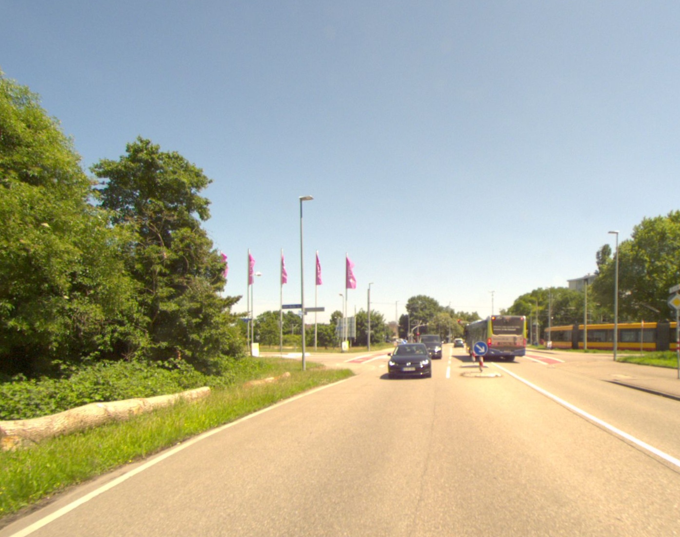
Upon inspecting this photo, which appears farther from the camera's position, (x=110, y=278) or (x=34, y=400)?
(x=110, y=278)

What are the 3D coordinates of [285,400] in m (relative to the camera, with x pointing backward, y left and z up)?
(-12.02, 1.43, -3.63)

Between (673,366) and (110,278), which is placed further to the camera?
(673,366)

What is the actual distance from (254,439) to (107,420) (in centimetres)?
273

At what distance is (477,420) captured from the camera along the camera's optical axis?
827cm

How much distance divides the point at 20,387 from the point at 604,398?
572 inches

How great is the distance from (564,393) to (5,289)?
14.1m

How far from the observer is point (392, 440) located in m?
6.99

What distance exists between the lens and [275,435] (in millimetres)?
7878

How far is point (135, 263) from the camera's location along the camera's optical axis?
17525 mm

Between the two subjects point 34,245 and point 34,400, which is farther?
point 34,245

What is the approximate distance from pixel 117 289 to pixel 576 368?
20970 mm

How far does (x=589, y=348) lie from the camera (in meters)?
42.5

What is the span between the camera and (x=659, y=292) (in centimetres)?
6389

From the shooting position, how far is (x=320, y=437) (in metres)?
7.50

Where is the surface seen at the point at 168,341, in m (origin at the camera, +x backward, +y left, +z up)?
(-17.38, 6.19, -2.84)

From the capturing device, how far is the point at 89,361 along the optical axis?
15176 mm

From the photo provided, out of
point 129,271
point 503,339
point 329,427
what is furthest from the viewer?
point 503,339

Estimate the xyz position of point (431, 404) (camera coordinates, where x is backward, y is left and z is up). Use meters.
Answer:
(-10.64, -2.34, -3.46)

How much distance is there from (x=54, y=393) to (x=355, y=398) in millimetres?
7025

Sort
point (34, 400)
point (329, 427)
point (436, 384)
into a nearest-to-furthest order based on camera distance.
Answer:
1. point (329, 427)
2. point (34, 400)
3. point (436, 384)

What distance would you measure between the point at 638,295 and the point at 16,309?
68.3m

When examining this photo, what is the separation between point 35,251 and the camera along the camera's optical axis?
422 inches
